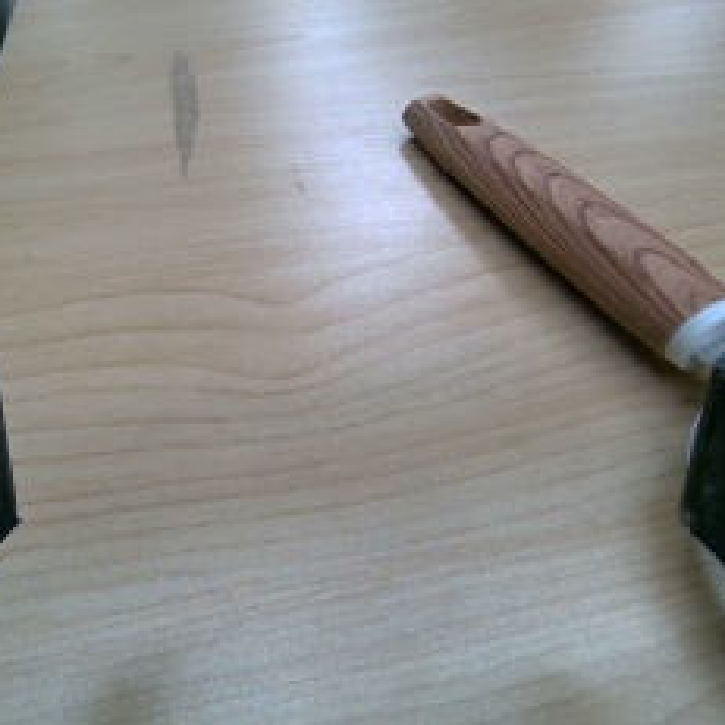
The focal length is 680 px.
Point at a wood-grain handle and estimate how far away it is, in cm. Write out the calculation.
Location: (635, 274)
Opposite edges: (548, 258), (601, 192)
Size in pixels = sqrt((601 - 548)**2 + (258 - 192)**2) = 85 px
True size ~ 2.0 cm
Distance = focal length * true size / size in pixels = 680 * 2.0 / 85 = 16.0 cm
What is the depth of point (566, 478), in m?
0.14
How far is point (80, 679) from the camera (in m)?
0.12
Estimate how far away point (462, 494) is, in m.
0.14
